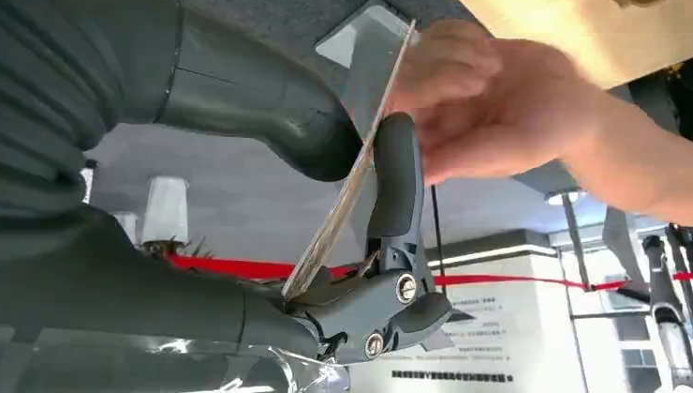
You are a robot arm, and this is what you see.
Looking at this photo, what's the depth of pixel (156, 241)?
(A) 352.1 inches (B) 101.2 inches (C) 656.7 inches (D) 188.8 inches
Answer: (B) 101.2 inches
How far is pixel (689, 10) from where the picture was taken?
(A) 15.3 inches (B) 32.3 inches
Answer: (A) 15.3 inches
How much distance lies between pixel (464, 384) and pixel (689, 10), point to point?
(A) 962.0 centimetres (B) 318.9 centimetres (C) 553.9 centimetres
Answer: (C) 553.9 centimetres
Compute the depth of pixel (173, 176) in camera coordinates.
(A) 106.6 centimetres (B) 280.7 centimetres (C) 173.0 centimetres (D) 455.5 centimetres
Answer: (B) 280.7 centimetres
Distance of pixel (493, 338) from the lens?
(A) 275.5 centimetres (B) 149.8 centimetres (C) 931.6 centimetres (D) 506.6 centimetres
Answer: (D) 506.6 centimetres
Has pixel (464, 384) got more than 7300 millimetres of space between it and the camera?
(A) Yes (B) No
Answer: (B) No
